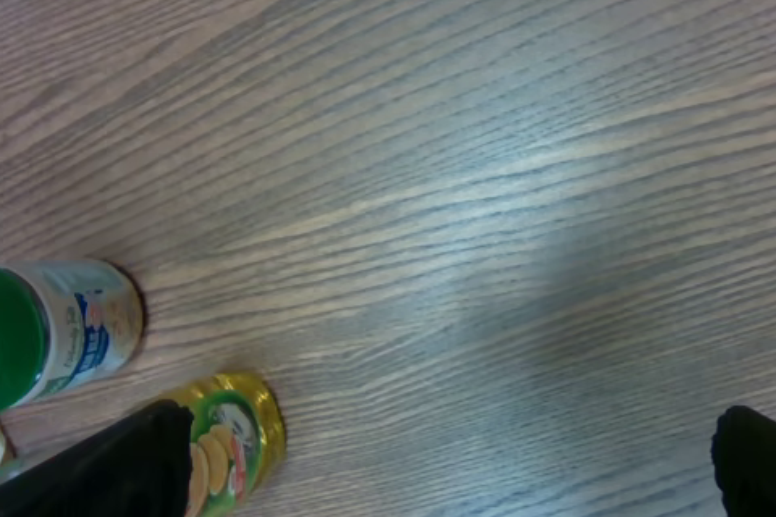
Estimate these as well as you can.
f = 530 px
Do you need to move left to be aligned with the bottle at (46, 315)? yes
Along the approach axis, how far is the bottle at (46, 315) ahead of the jaws (inches)? roughly 4.8 in
